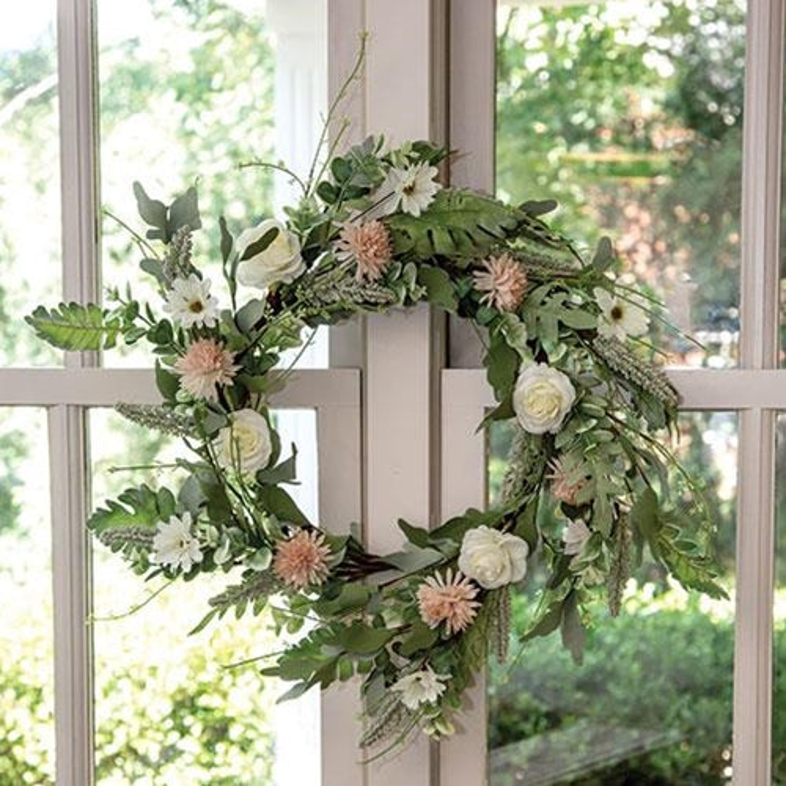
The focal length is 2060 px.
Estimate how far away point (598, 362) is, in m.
1.722
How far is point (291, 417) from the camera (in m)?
1.852
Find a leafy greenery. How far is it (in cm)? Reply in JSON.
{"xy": [76, 326], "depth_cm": 176.5}
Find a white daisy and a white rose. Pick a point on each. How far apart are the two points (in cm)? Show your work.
White daisy: at (407, 189), depth ≈ 172.2 cm
White rose: at (543, 398), depth ≈ 168.1 cm
Offset across the image ≈ 20.6 cm
Depth offset = 172.2 - 168.1 = 4.1 cm
Total distance = √(offset across the image² + depth offset²) = √(20.6² + 4.1²) = 21.0 cm
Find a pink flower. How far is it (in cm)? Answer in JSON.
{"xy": [448, 601], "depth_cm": 170.0}
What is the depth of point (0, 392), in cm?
187.6
